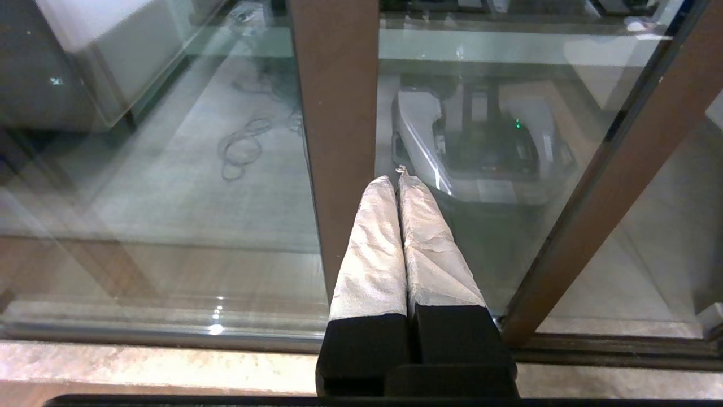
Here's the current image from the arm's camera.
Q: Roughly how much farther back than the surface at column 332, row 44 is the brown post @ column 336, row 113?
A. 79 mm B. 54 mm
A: B. 54 mm
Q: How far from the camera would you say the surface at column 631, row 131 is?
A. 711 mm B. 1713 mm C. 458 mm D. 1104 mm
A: C. 458 mm
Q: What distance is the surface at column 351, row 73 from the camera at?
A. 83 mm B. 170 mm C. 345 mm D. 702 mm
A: C. 345 mm
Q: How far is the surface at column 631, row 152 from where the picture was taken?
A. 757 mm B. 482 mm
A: B. 482 mm
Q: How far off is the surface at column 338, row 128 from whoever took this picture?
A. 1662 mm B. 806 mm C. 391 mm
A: C. 391 mm
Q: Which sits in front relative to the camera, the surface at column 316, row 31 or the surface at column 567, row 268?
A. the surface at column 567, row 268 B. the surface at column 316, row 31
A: B. the surface at column 316, row 31
